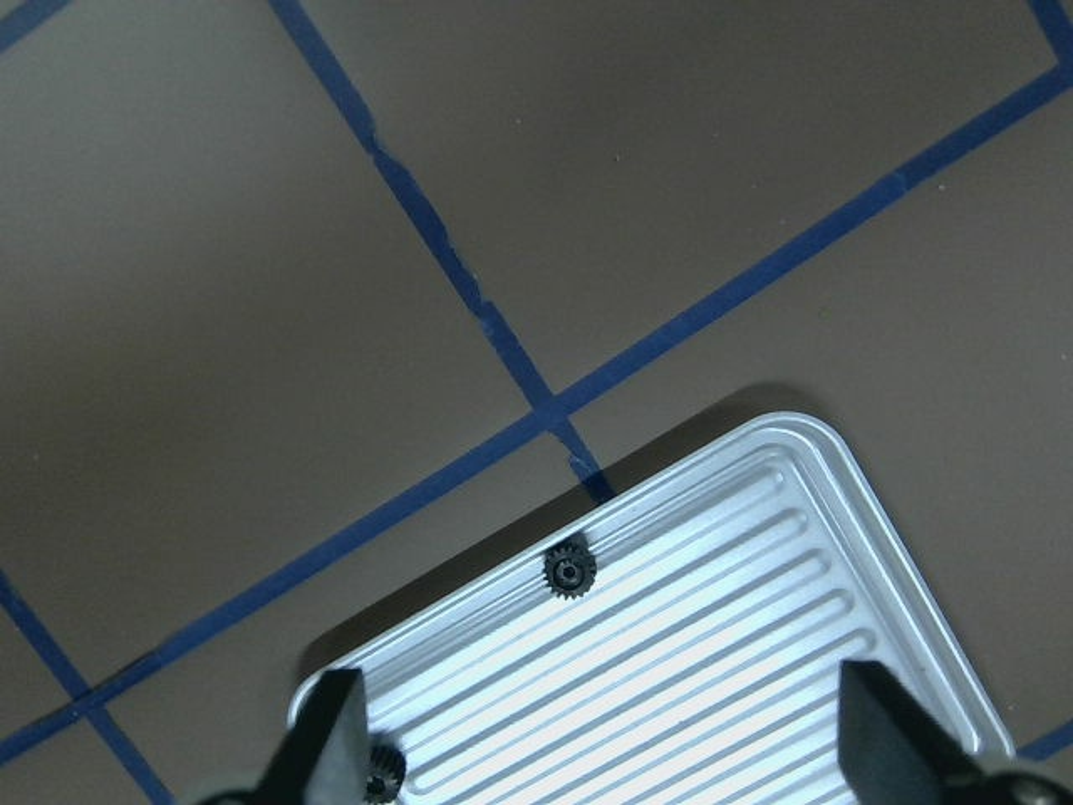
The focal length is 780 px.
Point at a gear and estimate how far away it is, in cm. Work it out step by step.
Pixel: (567, 562)
Edges: (570, 540), (570, 597)
Span in the image = 597 - 540 = 57 px
Physical span: about 2.3 cm
Depth = focal length * physical span / span in the image = 780 * 2.3 / 57 = 31.5 cm
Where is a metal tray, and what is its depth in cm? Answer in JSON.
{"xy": [755, 562], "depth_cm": 32.3}
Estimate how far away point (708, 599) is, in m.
0.326
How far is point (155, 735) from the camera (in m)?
0.343
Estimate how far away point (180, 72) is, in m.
0.303
